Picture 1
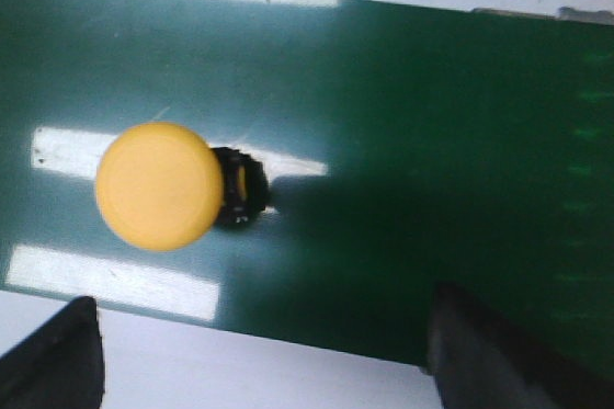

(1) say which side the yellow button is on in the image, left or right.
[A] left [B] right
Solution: A
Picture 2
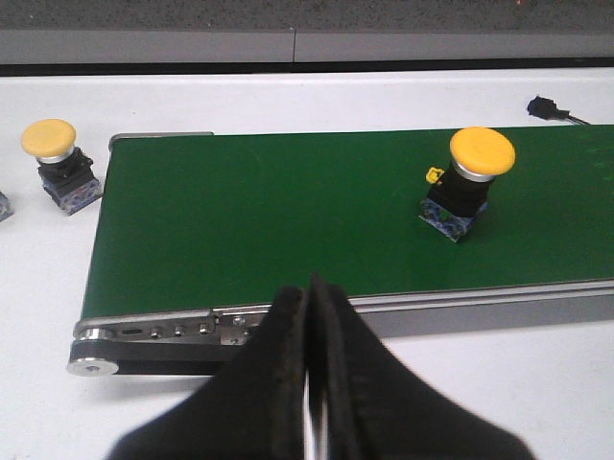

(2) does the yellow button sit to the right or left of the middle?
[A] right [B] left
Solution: A
